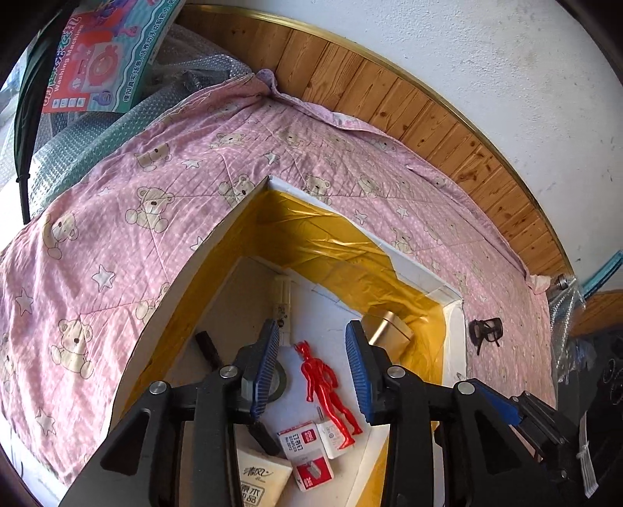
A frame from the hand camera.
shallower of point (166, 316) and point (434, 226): Point (166, 316).
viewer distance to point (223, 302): 23.4 cm.
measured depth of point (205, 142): 33.4 cm.
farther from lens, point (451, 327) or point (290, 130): Point (290, 130).
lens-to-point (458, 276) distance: 44.5 cm.
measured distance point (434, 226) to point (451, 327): 36.1 cm.
